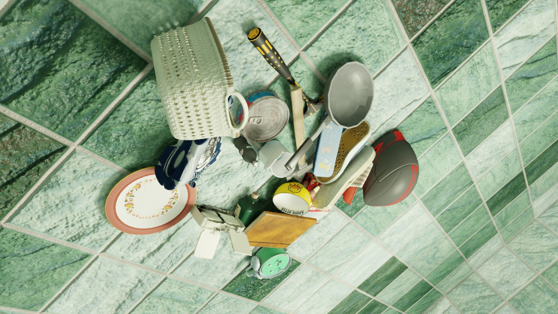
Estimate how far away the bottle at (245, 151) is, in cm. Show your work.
Edge pixels: (238, 137), (256, 166)
Actual size parallel to the image plane ≈ 8.8 cm
Apparent size = sqrt((256 - 238)^2 + (166 - 137)^2) = 34 px
Focal length ≈ 400 px
Distance from the camera = focal length * actual size / apparent size = 400 * 8.8 / 34 = 103.5 cm
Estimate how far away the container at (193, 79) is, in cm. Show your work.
Edge pixels: (177, 27), (217, 137)
Actual size parallel to the image plane ≈ 22.5 cm
Apparent size = sqrt((217 - 177)^2 + (137 - 27)^2) = 117 px
Distance from the camera = focal length * actual size / apparent size = 400 * 22.5 / 117 = 76.9 cm
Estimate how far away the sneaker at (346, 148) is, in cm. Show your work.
Edge pixels: (367, 122), (319, 182)
Actual size parallel to the image plane ≈ 23.9 cm
Apparent size = sqrt((367 - 319)^2 + (182 - 122)^2) = 77 px
Distance from the camera = focal length * actual size / apparent size = 400 * 23.9 / 77 = 124.2 cm
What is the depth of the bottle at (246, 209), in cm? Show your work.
Edge pixels: (235, 217), (259, 195)
Actual size parallel to the image plane ≈ 9.6 cm
Apparent size = sqrt((259 - 235)^2 + (217 - 195)^2) = 33 px
Distance from the camera = focal length * actual size / apparent size = 400 * 9.6 / 33 = 116.4 cm
